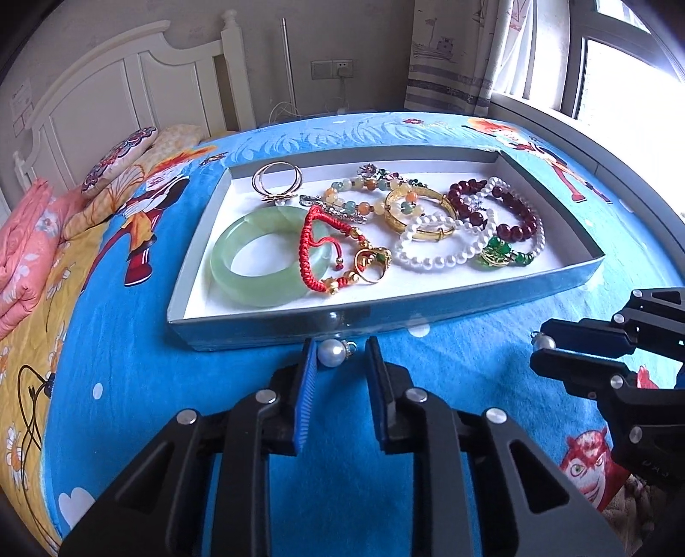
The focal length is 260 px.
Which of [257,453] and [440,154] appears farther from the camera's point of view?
[440,154]

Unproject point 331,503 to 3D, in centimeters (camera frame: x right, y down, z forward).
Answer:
(-0.5, 9.4, 8.4)

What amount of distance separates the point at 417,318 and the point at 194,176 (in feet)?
1.06

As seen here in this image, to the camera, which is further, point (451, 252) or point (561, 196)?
point (561, 196)

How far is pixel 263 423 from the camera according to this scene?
7.0 cm

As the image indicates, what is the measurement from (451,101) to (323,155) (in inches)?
30.78

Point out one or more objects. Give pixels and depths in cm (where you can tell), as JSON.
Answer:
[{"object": "green jade bangle", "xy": [257, 257]}, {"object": "window", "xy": [621, 64]}, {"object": "grey tray", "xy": [552, 281], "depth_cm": 12.8}, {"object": "red cord bracelet", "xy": [311, 253]}, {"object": "patterned pillow", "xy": [120, 159]}, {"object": "pearl bracelet", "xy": [433, 255]}]

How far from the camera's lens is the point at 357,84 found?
0.91 m

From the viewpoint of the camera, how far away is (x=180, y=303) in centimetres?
12.1

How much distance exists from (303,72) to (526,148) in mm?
923

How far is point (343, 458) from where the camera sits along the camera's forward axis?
9.7 centimetres

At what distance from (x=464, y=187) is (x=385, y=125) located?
0.23 metres

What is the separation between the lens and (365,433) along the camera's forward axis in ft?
0.34

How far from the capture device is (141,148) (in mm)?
629

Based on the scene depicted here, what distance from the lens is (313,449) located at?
0.330 feet

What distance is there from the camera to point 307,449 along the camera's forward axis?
101 millimetres

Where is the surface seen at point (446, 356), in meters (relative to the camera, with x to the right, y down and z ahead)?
(0.054, 0.039, 0.127)

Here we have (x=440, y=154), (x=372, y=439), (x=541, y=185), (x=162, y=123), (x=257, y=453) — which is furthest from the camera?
(x=162, y=123)
